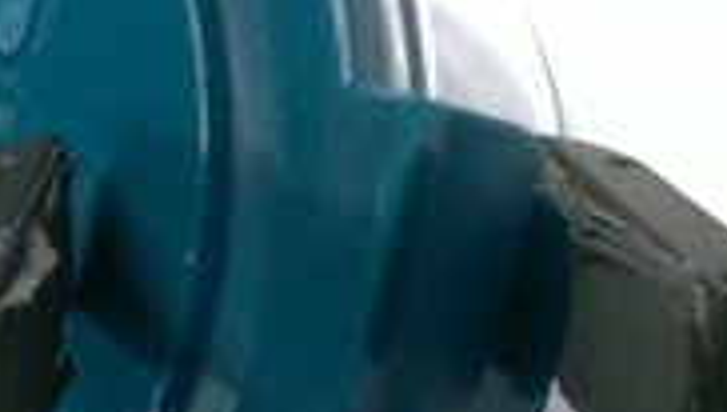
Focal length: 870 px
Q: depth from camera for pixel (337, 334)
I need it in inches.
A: 2.8
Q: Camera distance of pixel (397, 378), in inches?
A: 2.9
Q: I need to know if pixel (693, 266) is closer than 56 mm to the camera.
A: No.
